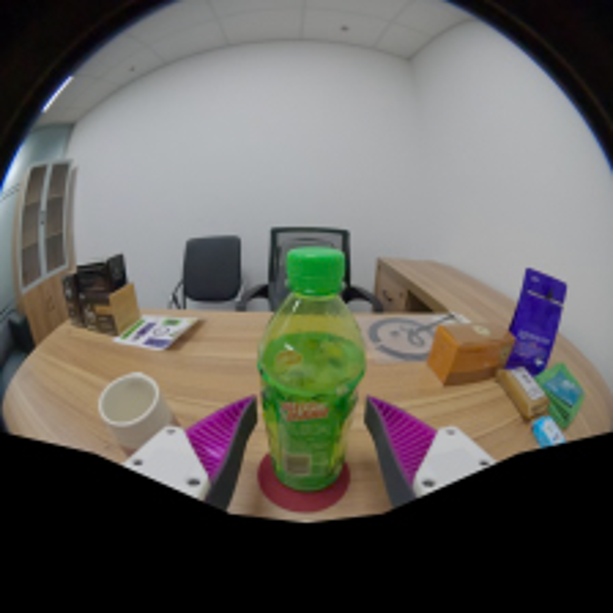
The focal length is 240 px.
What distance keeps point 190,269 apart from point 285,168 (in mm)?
862

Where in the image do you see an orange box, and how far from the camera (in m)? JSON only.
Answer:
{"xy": [466, 351], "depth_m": 0.282}

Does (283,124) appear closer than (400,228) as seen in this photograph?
Yes

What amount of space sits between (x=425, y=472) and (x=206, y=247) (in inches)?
55.90

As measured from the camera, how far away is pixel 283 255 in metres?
1.08

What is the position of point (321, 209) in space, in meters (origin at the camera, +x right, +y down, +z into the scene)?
(0.087, -0.616, 1.453)

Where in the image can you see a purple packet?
(537, 321)

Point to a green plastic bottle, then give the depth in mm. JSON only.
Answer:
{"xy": [310, 370], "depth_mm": 109}

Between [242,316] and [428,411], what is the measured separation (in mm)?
426

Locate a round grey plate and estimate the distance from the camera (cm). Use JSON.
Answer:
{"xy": [406, 335], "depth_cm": 46.1}

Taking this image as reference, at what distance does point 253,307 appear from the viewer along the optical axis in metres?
1.58

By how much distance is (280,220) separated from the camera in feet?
4.80

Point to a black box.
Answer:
(102, 294)

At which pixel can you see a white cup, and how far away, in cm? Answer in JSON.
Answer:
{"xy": [132, 411], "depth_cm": 18.6}

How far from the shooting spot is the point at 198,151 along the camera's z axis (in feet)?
4.04

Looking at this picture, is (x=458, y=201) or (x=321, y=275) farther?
(x=458, y=201)

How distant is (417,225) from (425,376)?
148.9cm

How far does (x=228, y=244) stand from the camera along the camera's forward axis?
50.47 inches

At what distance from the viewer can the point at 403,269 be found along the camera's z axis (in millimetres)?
1029

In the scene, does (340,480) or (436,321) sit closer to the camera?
(340,480)

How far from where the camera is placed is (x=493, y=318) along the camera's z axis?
1.775 ft

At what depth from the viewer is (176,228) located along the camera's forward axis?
4.641 ft

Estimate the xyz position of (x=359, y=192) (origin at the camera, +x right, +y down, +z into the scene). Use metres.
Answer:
(0.340, -0.736, 1.423)
